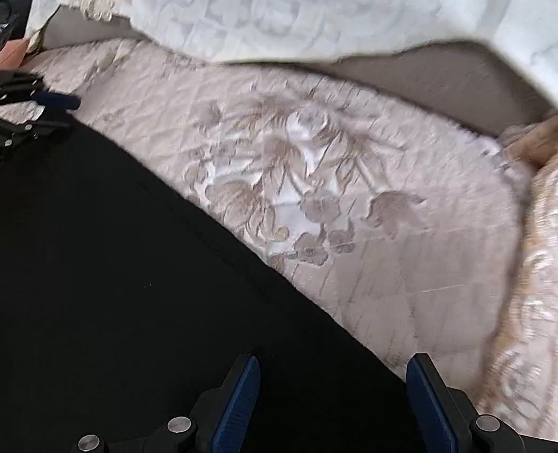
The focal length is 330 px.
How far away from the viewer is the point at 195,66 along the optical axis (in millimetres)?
292

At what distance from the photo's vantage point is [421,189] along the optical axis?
0.164m

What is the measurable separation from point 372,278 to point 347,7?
178mm

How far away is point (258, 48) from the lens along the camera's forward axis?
0.252m

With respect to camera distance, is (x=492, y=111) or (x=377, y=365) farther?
(x=492, y=111)

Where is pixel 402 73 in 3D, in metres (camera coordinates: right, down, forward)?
(0.077, -0.106, 0.191)

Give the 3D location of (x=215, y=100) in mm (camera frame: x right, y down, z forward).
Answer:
(-52, -100, 242)

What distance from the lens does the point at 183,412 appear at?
0.110m

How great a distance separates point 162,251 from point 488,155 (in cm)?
20.0

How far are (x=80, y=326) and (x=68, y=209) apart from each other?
8.8cm

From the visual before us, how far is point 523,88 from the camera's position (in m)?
0.133

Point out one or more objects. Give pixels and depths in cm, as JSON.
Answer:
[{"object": "pink bedspread", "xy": [334, 162], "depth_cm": 18.3}, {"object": "pants", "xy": [123, 294], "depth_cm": 14.4}]

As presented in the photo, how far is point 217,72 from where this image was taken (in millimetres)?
274

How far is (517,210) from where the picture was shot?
0.485 feet

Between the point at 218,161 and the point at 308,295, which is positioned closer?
the point at 308,295

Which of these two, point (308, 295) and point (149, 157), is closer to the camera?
point (308, 295)

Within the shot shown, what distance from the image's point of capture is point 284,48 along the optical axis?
0.236m

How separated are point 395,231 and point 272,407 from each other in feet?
0.321
